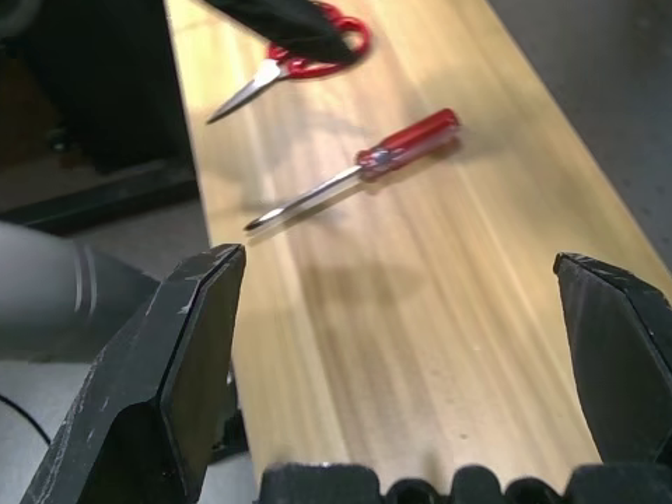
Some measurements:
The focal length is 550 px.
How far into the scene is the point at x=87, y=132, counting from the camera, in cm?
Roughly 111.5 cm from the viewpoint.
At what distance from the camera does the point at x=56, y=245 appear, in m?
0.428 m, roughly.
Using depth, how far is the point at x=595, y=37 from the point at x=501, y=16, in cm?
14.1 cm or so.
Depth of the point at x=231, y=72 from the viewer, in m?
Somewhere near 0.484 m.
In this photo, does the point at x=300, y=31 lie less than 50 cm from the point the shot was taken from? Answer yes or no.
yes
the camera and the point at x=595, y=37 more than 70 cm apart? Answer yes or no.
no
